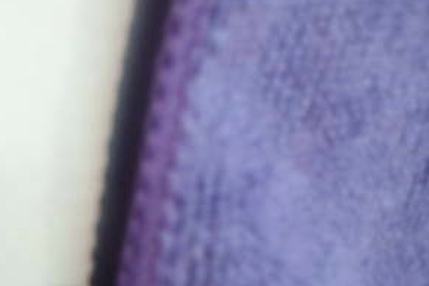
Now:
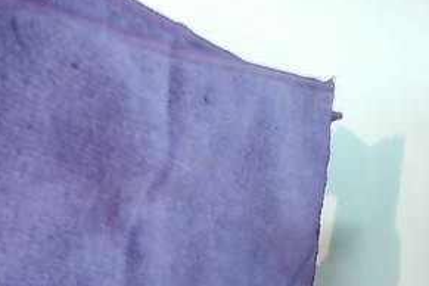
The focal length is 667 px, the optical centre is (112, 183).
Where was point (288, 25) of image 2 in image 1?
out of view
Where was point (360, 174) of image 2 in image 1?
out of view
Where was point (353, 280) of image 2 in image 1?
out of view
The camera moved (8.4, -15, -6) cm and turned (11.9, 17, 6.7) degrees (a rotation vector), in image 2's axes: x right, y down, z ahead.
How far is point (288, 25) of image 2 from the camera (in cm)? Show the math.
Match in image 1: out of view, so can't triangulate
Depth by eye ≈ 28.8 cm
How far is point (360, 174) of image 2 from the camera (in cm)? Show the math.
Match in image 1: out of view, so can't triangulate
Depth by eye ≈ 38.5 cm
